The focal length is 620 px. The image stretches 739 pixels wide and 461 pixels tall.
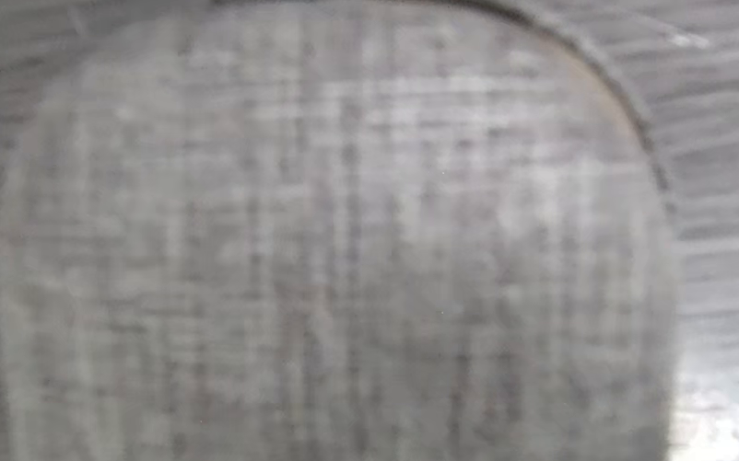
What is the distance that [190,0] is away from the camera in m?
0.068

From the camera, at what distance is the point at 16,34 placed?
0.225 ft

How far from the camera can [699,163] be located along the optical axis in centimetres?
7.1

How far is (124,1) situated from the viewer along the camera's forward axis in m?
0.068

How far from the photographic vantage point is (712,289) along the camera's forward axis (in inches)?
2.92

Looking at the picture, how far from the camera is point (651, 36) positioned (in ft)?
0.222

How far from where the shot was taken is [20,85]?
0.229 ft

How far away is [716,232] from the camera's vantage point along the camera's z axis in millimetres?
72
